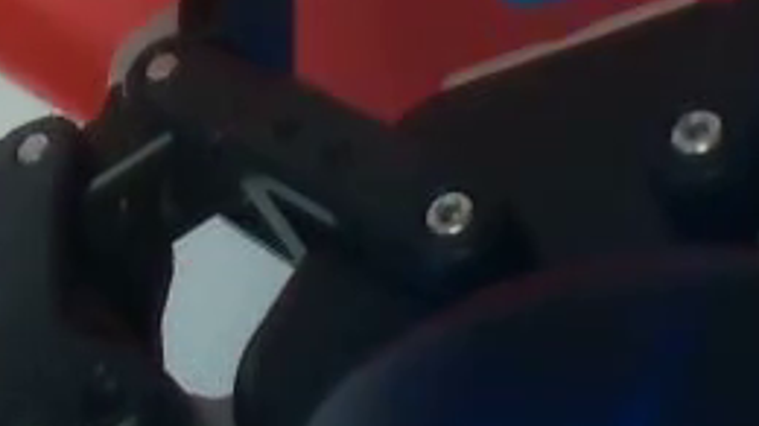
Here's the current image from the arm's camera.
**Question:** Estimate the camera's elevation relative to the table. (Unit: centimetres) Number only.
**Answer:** 30.8

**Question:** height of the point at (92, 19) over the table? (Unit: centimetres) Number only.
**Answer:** 0.0

